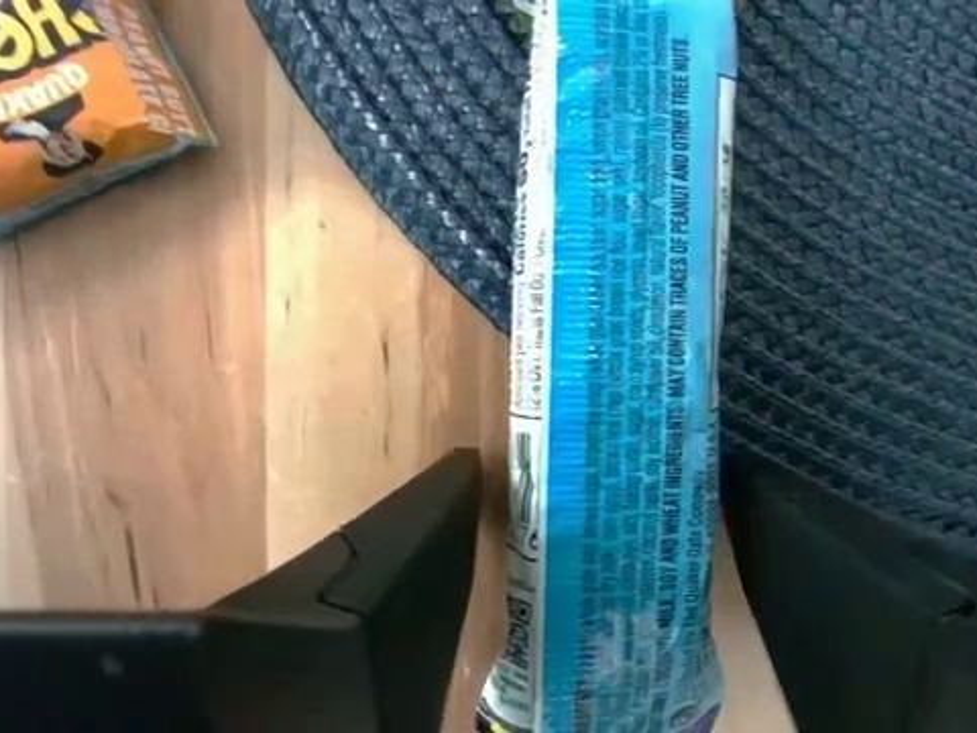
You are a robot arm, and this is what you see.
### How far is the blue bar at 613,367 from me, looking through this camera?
87 mm

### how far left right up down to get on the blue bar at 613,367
2 mm to the left and 26 mm up

